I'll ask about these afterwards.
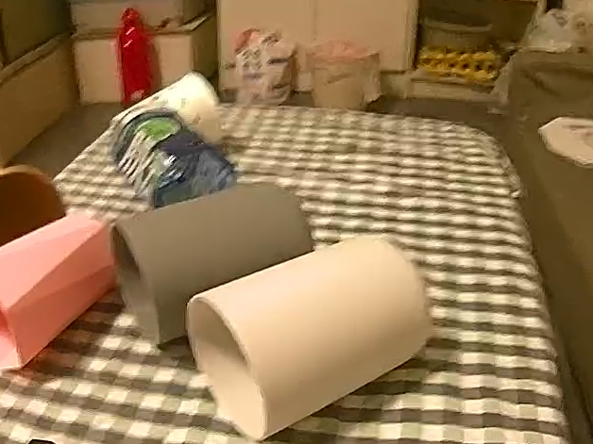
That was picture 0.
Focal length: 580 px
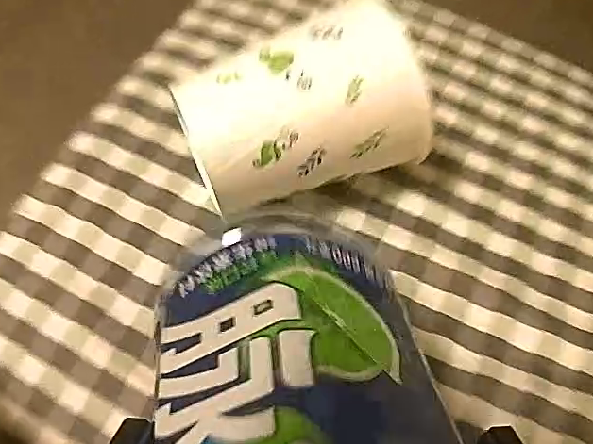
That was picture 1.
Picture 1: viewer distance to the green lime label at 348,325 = 4.4 in
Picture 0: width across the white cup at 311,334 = 2.6 in
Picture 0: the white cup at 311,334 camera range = 9.6 in
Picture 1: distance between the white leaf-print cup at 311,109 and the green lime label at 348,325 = 3.9 in
